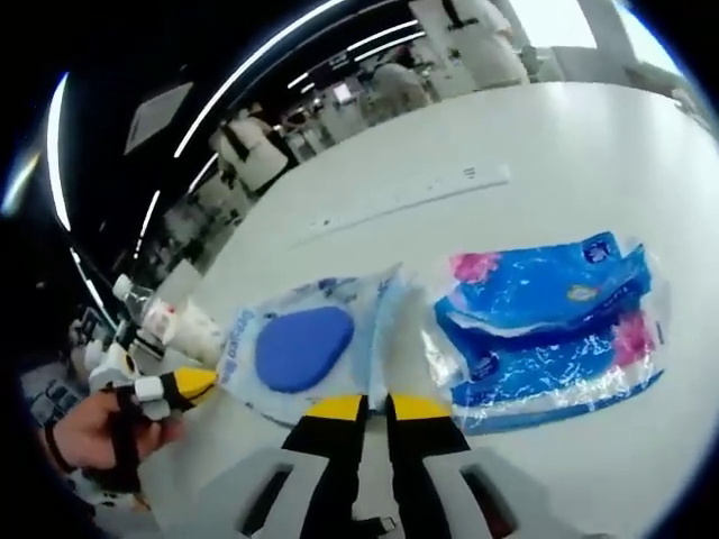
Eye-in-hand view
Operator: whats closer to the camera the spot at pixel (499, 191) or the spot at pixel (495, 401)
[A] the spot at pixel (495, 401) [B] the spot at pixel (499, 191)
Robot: [A]
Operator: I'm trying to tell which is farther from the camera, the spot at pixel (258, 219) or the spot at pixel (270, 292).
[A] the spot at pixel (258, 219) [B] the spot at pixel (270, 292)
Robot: [A]
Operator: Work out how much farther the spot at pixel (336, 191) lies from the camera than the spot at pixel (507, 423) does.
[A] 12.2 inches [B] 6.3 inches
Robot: [A]
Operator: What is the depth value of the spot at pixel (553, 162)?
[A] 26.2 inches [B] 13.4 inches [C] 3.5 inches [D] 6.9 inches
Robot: [D]
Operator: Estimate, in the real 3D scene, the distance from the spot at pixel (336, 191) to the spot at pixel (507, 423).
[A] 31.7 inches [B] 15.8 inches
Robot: [B]
